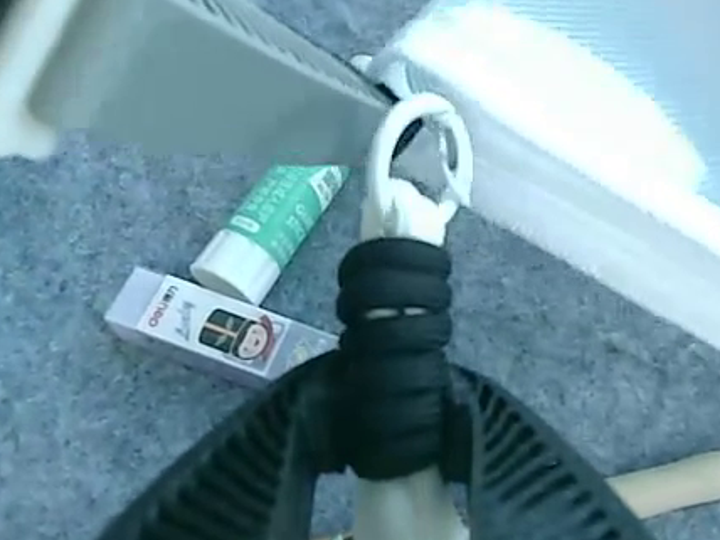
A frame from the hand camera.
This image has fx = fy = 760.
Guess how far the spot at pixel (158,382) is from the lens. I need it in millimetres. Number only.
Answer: 198
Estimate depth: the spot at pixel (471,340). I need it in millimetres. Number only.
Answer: 202
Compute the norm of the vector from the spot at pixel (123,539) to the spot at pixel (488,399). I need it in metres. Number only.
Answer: 0.053
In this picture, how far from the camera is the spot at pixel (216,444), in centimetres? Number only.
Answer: 10.4
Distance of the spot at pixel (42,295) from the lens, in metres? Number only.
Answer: 0.208
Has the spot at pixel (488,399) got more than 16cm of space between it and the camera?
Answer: nope
